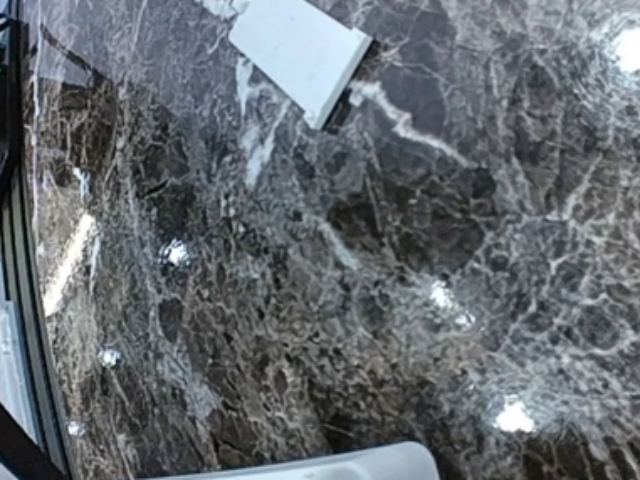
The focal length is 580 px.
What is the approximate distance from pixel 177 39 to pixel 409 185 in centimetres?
13.4

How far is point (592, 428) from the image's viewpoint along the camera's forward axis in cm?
8.7

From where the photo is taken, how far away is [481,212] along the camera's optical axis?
0.353ft

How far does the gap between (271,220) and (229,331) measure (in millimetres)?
36

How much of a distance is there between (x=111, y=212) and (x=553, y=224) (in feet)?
0.630

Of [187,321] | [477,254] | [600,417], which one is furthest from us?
[187,321]

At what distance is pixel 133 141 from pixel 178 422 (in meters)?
0.115

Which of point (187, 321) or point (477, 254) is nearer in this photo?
point (477, 254)

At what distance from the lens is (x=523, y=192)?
0.332 feet

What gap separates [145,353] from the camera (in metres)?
0.204

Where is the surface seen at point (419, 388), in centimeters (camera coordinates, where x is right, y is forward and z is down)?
(2.0, 11.5, 3.1)

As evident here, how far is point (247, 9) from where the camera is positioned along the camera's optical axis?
17.2 centimetres

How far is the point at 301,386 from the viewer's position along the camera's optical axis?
0.460ft

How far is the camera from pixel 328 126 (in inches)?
5.58

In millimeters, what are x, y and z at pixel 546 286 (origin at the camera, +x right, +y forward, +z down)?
(40, 96, 8)

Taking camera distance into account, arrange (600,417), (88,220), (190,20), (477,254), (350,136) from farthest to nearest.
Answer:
(88,220), (190,20), (350,136), (477,254), (600,417)

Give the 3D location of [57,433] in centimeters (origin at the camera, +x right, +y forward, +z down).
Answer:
(-14.2, 27.9, 10.5)

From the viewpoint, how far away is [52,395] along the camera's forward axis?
285 millimetres

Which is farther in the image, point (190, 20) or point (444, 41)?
point (190, 20)

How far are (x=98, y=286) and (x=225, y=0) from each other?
13.3 cm

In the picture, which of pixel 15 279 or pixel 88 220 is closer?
pixel 88 220

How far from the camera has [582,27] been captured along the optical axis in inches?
3.70

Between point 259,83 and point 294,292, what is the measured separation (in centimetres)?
6.4
